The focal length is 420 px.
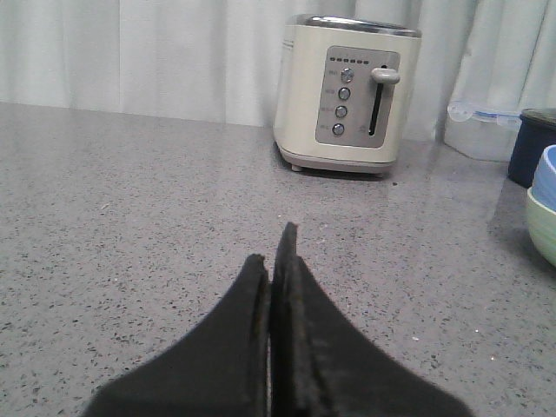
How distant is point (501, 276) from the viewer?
34.0 centimetres

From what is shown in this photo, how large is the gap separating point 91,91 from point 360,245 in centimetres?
58.2

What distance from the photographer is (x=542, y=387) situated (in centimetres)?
22.9

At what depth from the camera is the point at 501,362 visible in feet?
0.803

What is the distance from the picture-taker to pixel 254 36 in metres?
0.721

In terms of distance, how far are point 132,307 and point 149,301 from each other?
0.011 m

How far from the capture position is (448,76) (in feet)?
2.503

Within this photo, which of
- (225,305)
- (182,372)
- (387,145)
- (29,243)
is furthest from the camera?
(387,145)

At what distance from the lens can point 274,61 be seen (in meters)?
0.739

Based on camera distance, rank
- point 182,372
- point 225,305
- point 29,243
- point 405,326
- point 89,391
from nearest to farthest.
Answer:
1. point 182,372
2. point 225,305
3. point 89,391
4. point 405,326
5. point 29,243

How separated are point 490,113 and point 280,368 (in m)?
0.682

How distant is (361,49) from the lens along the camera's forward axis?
1.535 feet

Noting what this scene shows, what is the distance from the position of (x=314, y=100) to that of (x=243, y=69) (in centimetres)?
28.9

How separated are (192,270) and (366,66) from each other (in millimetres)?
304

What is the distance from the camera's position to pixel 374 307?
28.2cm

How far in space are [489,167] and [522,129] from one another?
0.316 feet

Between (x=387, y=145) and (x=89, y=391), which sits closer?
(x=89, y=391)

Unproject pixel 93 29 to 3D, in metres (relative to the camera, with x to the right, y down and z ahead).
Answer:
(-0.302, -0.261, 0.701)

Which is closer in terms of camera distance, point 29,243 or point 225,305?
point 225,305

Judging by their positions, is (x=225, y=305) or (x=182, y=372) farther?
(x=225, y=305)

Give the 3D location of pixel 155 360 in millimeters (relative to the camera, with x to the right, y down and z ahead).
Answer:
(-19, 27, 67)

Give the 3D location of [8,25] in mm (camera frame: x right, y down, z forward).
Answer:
(-438, -265, 694)

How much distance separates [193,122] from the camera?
754mm
